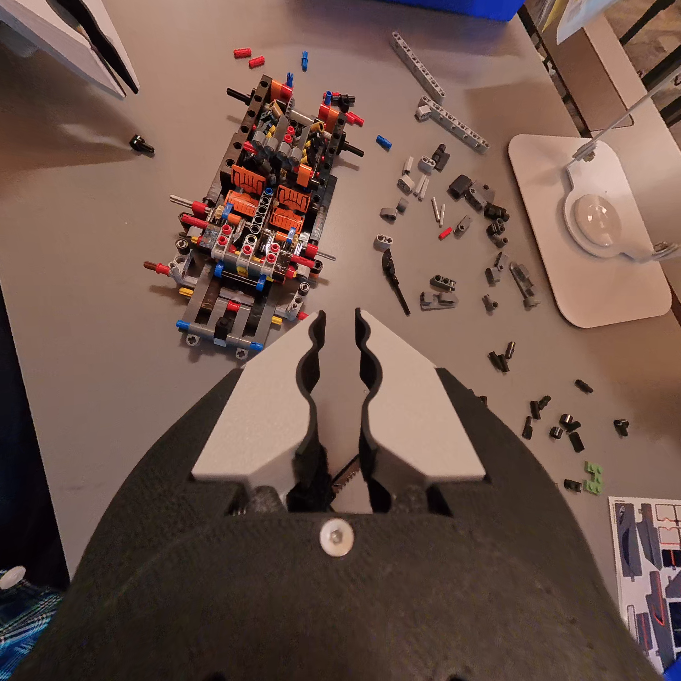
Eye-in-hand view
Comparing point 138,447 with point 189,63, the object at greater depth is point 189,63.
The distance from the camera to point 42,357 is 0.178m.
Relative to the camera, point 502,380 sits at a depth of 0.254m.
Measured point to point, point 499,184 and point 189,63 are 0.312m apart.
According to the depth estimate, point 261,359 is 0.098m from the camera.
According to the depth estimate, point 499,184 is 0.303m from the camera.
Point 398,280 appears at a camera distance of 0.250m.
